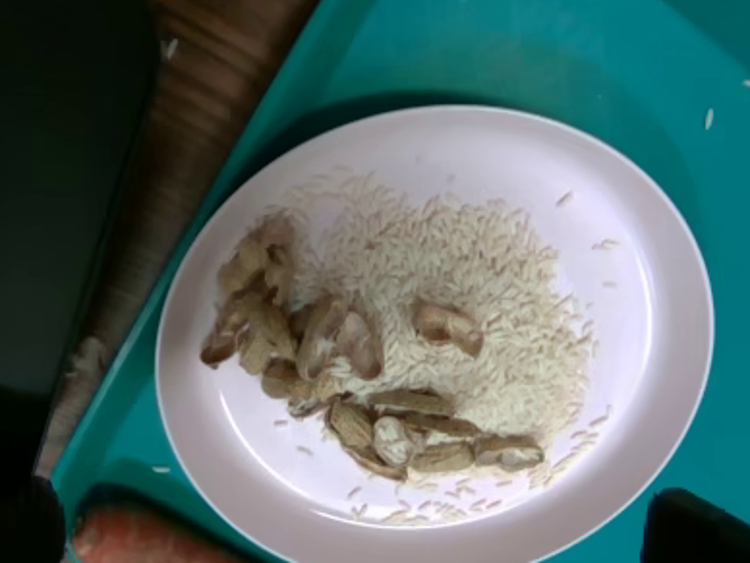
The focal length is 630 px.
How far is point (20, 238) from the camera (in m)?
0.206
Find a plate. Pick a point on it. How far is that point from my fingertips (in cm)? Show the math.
Where the fingertips would meet: at (349, 513), depth ≈ 9.5 cm
Plate: at (273, 474), depth ≈ 24.1 cm
Forward = object depth - fingertip depth = 24.1 - 9.5 = 14.6 cm
Right of the fingertips ≈ -3.1 cm
Down from the fingertips ≈ 3.7 cm
Total distance = sqrt(forward^2 + right^2 + down^2) = sqrt(14.6^2 + (-3.1)^2 + 3.7^2) = 15.4 cm
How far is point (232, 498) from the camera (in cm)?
23.2
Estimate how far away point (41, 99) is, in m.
0.189
